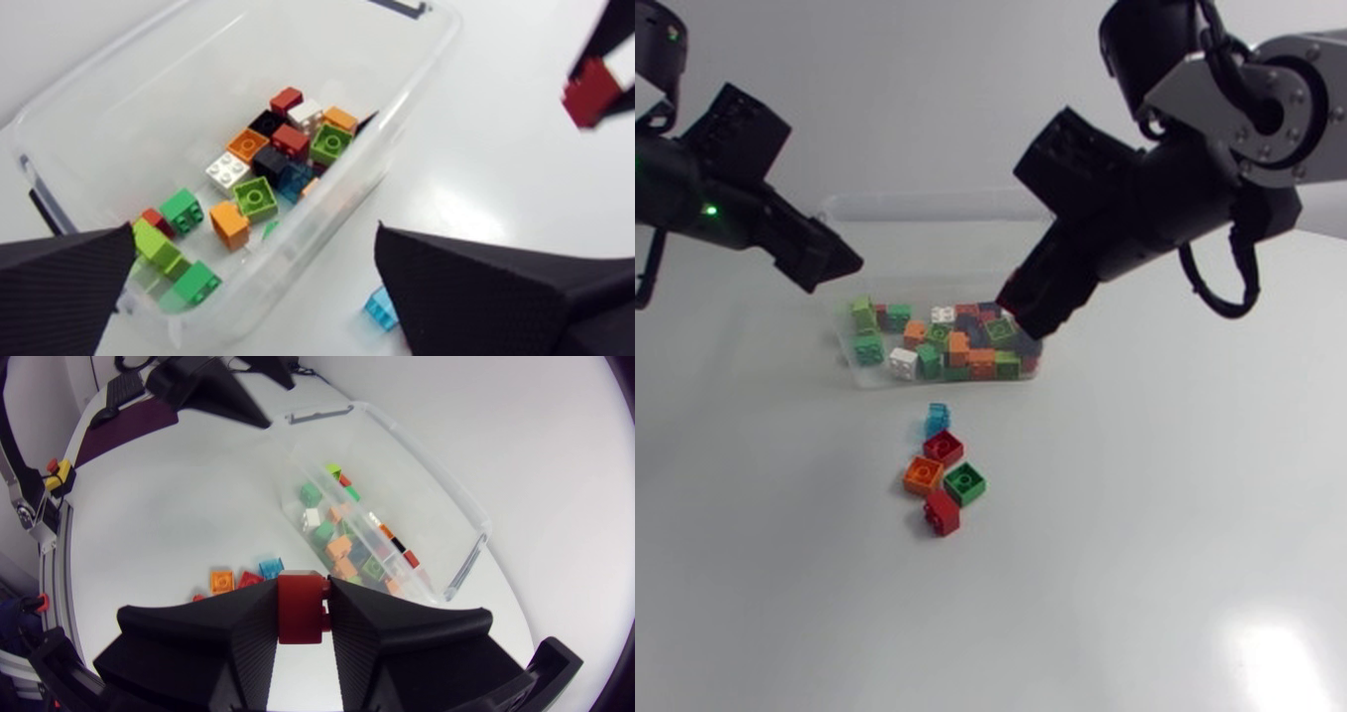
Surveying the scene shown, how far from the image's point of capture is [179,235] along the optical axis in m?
0.339

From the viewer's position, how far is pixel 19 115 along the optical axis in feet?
0.625

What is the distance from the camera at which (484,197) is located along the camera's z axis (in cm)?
37.6

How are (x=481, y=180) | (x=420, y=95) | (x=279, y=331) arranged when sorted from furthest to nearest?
(x=481, y=180) > (x=279, y=331) > (x=420, y=95)

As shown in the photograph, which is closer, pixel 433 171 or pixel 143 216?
pixel 143 216

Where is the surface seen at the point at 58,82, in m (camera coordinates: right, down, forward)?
(-0.168, -0.060, 0.208)

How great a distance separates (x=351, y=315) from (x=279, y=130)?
0.603 ft

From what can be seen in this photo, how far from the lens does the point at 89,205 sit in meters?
0.251

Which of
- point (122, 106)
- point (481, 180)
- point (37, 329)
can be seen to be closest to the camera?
point (37, 329)

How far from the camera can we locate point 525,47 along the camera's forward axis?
520mm

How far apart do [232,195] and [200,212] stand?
0.036 m

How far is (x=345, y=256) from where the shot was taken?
1.118 ft

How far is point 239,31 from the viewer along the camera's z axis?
0.315 m

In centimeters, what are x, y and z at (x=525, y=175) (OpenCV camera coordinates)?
(23.4, 0.3, 39.2)

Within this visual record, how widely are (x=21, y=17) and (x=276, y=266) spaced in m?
0.475

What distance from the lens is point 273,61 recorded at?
374 millimetres

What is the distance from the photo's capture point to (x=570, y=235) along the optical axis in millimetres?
350

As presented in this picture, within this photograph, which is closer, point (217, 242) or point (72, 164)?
point (72, 164)

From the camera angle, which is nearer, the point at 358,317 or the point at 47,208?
the point at 47,208

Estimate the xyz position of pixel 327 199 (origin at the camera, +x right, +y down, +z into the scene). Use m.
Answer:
(0.004, 0.010, 0.174)

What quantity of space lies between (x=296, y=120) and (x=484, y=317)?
0.331 meters

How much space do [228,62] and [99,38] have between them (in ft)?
0.995

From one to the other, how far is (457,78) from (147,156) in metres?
0.383
